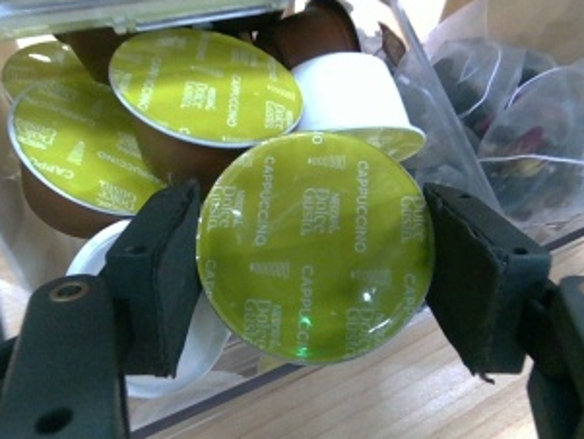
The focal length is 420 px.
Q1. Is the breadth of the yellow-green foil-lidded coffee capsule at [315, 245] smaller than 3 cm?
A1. Nope

